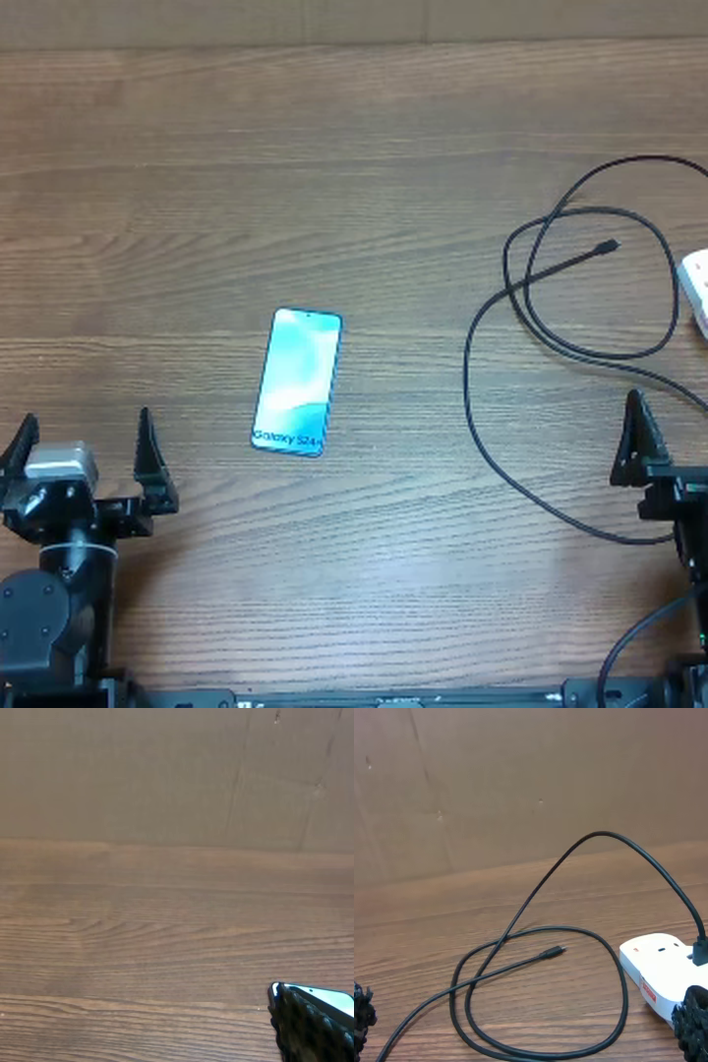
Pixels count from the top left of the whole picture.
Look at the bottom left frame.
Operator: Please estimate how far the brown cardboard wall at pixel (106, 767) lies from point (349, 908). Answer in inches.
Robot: 17.2
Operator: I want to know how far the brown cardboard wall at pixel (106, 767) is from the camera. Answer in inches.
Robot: 21.6
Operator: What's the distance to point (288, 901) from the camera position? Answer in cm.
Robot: 48.6
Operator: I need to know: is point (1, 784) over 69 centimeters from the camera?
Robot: no
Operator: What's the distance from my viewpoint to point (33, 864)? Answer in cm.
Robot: 49.9
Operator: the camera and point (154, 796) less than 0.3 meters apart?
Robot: no
